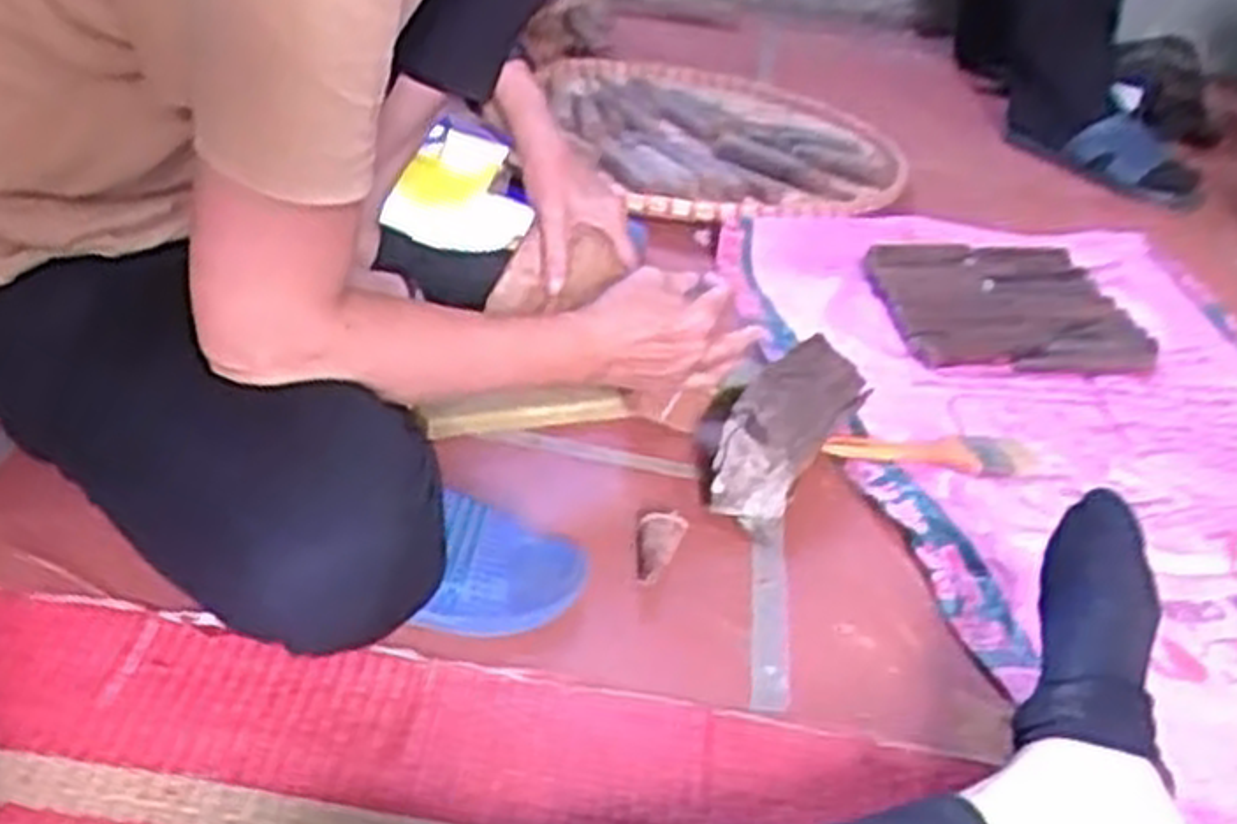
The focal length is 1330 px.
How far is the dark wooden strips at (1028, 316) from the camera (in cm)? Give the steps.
Opposite edges: (863, 257), (1155, 362)
Real span ≈ 27.9 cm
Span in the image = √((1155 − 863)² + (362 − 257)²) = 310 px
Distance = focal length × real span / span in the image = 1330 × 27.9 / 310 = 119.7 cm
